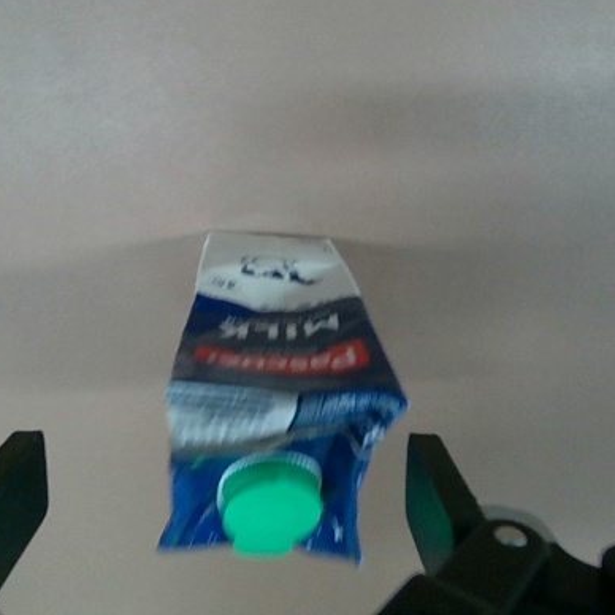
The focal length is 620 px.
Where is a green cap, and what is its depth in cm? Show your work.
Location: (268, 492)
Edges: (219, 507), (321, 501)
Size in pixels = √((321 − 219)² + (507 − 501)²) = 102 px
Physical size ≈ 3.0 cm
Depth = focal length × physical size ÷ size in pixels = 620 × 3.0 ÷ 102 = 18.2 cm
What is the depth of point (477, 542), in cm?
9.6
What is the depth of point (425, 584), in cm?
8.6
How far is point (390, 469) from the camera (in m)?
0.39
